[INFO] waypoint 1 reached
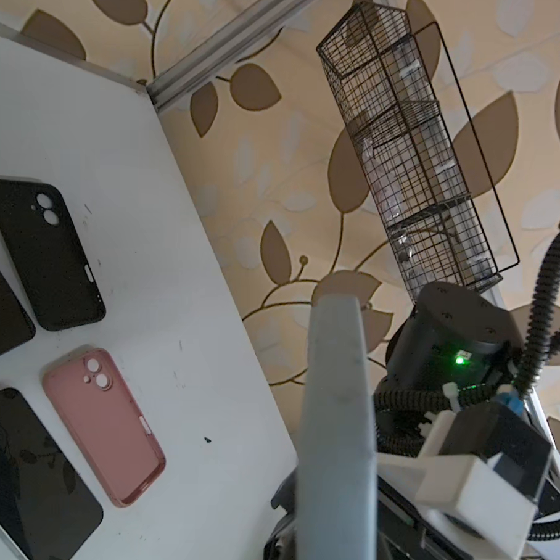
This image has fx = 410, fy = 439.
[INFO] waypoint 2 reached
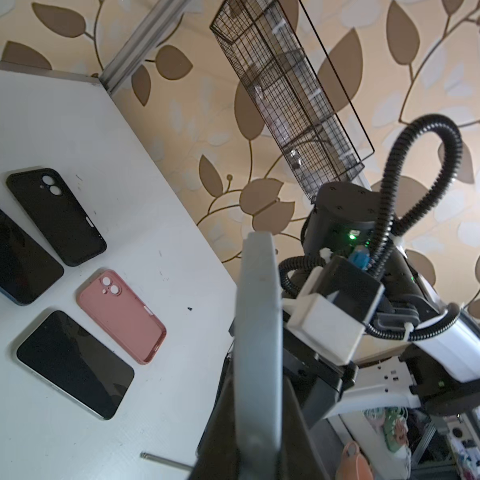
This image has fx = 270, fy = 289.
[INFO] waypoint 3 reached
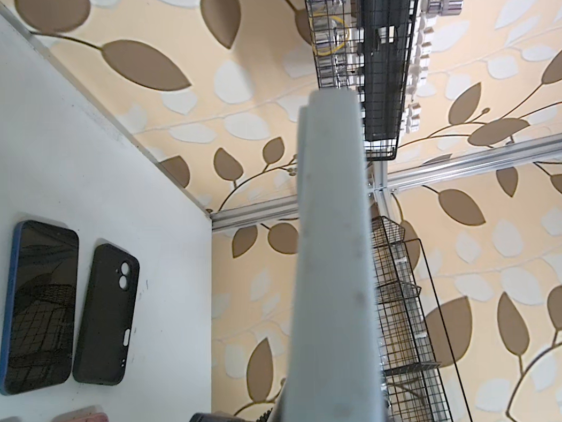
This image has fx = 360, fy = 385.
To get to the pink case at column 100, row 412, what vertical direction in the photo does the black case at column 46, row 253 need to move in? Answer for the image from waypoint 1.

down

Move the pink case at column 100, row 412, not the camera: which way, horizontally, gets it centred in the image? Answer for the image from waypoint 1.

right

